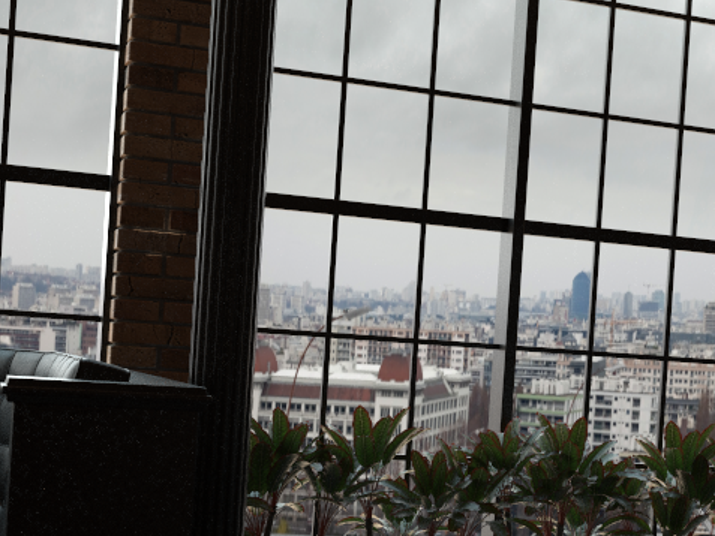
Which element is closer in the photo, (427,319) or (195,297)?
(195,297)

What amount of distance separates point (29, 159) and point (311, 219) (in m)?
1.14

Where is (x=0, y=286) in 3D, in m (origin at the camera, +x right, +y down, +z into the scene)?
(-1.37, 0.08, 5.27)

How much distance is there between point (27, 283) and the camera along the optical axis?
5293mm

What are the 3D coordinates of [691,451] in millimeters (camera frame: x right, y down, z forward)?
(1429, 782, 5559)

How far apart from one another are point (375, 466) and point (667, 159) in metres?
2.05

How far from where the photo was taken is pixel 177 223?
5.26m

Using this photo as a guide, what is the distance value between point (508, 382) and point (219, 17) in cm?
225

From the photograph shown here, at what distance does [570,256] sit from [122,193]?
2.01m

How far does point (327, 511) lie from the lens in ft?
18.3

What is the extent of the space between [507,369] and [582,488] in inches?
25.6

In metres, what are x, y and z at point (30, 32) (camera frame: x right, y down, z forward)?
(-1.25, -0.90, 5.34)

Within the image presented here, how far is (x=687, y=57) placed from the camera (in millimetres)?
6137

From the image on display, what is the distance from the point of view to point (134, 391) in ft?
10.5

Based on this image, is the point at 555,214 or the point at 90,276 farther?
the point at 555,214

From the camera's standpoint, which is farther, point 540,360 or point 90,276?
point 540,360

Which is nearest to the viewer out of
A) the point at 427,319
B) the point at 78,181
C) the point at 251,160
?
the point at 251,160

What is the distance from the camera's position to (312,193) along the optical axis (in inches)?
221

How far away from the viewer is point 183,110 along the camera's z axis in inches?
208

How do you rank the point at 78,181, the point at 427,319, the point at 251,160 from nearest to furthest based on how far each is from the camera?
1. the point at 251,160
2. the point at 78,181
3. the point at 427,319

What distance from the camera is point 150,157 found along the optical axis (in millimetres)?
5248

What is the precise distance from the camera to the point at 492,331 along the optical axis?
5.83 meters

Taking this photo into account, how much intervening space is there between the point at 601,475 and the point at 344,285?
134 cm
